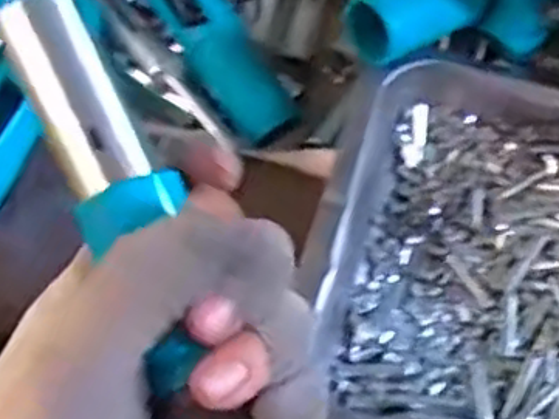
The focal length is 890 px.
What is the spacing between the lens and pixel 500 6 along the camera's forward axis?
15.67 inches

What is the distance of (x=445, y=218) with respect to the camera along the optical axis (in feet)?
1.247

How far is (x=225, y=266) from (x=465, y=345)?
0.494ft

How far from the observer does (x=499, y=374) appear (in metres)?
0.340

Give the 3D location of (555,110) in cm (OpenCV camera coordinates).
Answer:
(12.5, -4.6, 39.5)

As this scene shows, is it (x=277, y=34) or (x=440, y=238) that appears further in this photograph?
(x=277, y=34)

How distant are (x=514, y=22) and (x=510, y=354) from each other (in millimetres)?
154

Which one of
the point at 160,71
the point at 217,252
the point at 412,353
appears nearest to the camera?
the point at 217,252

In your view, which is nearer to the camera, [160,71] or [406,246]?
[406,246]

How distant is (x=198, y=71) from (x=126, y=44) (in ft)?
0.141

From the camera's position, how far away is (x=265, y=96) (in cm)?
43.2

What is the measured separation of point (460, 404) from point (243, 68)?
0.186 metres

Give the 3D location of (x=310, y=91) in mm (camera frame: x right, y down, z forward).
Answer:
(17, -60, 458)

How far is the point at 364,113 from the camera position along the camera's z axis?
37.7 centimetres

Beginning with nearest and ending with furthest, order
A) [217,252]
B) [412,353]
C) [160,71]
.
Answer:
1. [217,252]
2. [412,353]
3. [160,71]

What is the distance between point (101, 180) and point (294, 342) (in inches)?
2.69

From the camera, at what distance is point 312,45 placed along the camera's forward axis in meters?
0.470

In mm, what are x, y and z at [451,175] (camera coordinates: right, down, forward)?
(76, -15, 389)

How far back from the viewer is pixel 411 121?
400mm

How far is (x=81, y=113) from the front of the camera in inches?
9.93

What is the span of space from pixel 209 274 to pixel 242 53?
0.209 meters

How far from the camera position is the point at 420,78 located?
0.398 metres
